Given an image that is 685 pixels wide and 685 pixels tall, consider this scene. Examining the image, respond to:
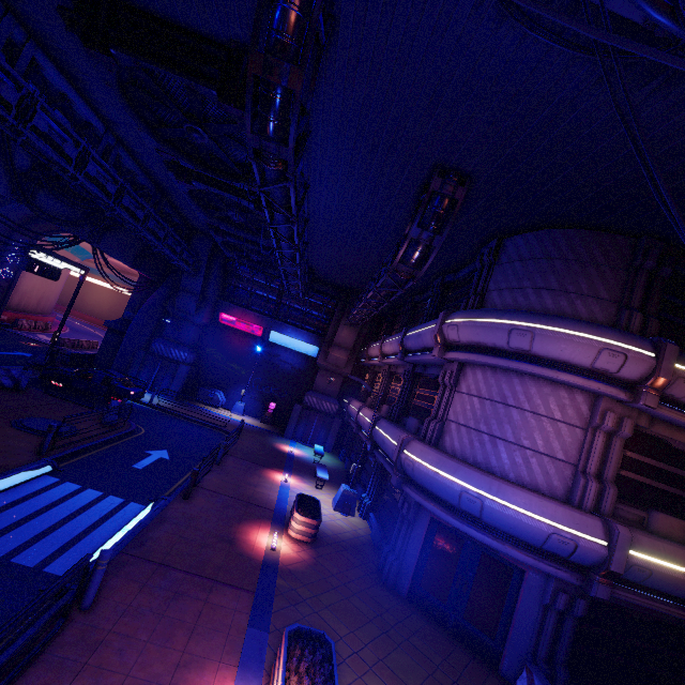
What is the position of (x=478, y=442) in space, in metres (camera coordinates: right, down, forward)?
(4.07, 2.99, 10.23)

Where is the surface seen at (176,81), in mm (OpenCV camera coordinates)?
(-4662, -7300, 9594)

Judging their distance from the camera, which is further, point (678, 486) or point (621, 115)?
point (678, 486)

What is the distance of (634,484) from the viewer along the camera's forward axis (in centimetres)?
955

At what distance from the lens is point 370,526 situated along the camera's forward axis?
15289 mm

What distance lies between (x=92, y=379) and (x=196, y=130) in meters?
15.9

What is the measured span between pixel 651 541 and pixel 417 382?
9.49 meters

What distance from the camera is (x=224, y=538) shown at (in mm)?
10516

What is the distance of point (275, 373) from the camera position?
3111 centimetres

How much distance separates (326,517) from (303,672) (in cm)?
917

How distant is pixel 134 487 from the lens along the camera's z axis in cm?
1204

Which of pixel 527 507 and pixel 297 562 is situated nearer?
pixel 527 507

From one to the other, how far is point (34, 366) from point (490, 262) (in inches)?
1089

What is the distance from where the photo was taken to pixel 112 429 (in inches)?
627

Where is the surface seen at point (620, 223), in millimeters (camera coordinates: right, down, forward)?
(8021, -3446, 9891)

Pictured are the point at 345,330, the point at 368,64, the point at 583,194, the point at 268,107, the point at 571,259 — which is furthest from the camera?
the point at 345,330

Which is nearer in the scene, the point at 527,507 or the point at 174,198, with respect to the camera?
the point at 527,507

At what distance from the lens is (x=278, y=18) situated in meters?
6.15

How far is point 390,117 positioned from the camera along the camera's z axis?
903cm

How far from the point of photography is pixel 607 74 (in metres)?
2.94

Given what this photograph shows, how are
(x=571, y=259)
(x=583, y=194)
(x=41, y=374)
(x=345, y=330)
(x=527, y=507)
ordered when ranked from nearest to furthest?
(x=527, y=507) → (x=583, y=194) → (x=571, y=259) → (x=41, y=374) → (x=345, y=330)

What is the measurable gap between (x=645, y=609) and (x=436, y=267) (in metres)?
14.0

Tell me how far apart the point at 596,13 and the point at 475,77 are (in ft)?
7.06
